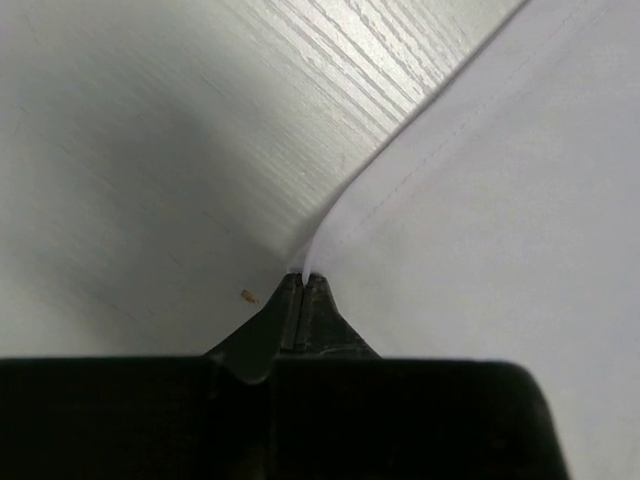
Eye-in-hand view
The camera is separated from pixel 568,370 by 7.2 in.
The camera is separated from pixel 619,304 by 6.8 in.
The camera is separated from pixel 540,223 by 6.1 in.
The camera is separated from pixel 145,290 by 5.7 in.
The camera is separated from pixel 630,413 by 7.7 in.
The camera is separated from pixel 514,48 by 5.2 in.
